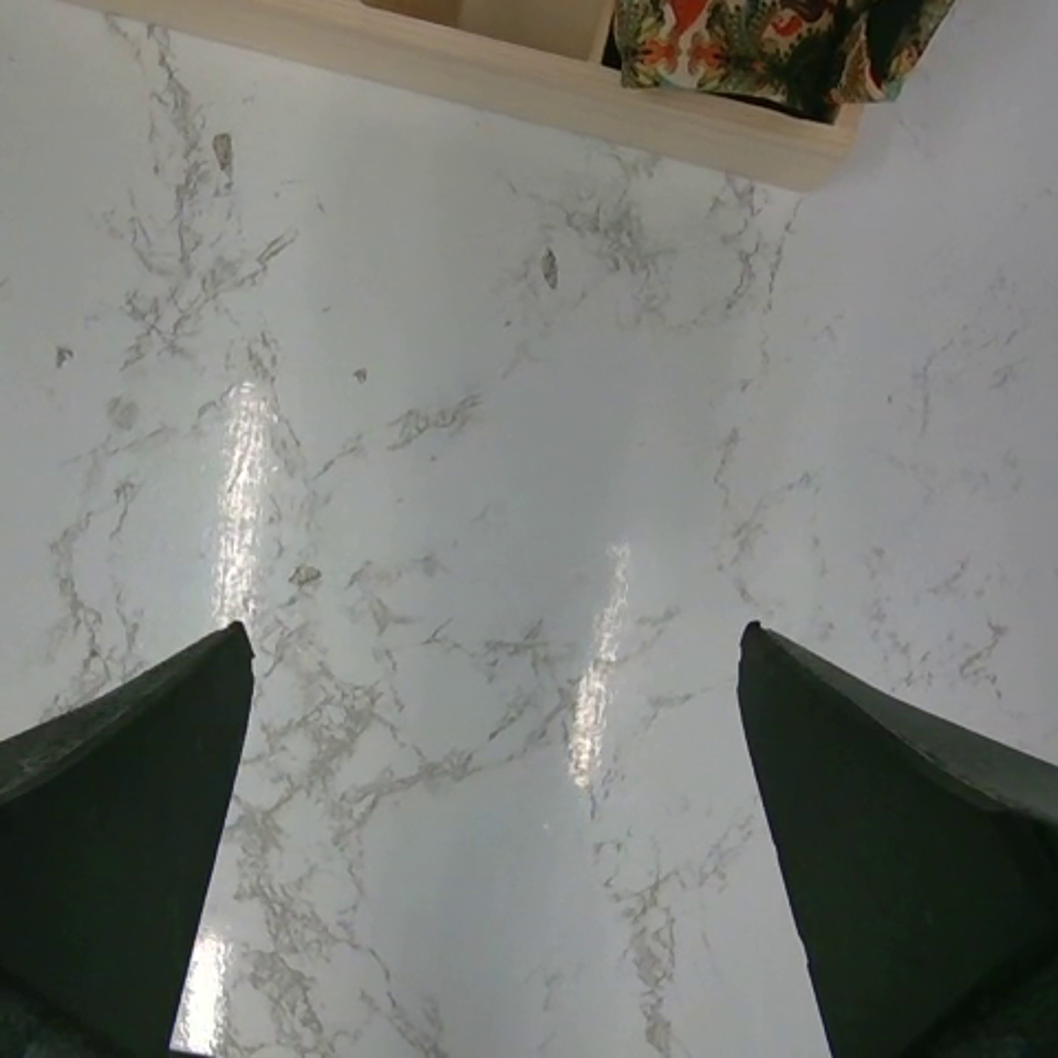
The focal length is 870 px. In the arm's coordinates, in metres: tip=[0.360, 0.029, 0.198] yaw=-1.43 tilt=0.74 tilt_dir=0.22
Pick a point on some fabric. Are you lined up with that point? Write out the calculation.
Fabric: pixel (807, 56)
Spot straight below the gripper: (534, 525)
Gap right in the picture ≈ 0.081 m
Gap up in the picture ≈ 0.142 m
Picture right, in the arm's axes = (cos(yaw), sin(yaw)) = (cos(-1.43), sin(-1.43)) = (0.140, -0.990)
Picture up, in the arm's axes = (-sin(yaw), cos(yaw)) = (0.990, 0.140)
Move = gap right × picture right + gap up × picture up = 0.081 × (0.140, -0.990) + 0.142 × (0.990, 0.140) = (0.152, -0.060) m
Goal = tip + move = (0.360, 0.029) + (0.152, -0.060) = (0.512, -0.031) m
Distance to move = √(0.152² + (-0.060)²) = 0.163 m
Lined up (within 0.02 m)? 0.163 ≥ 0.02, so no
